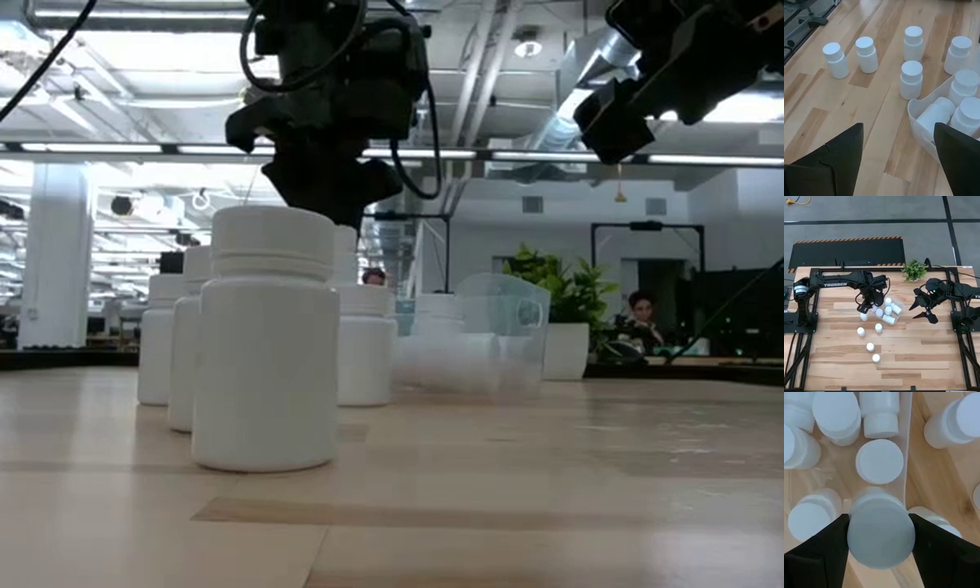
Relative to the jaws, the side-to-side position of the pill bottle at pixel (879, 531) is 0.1 inches left.
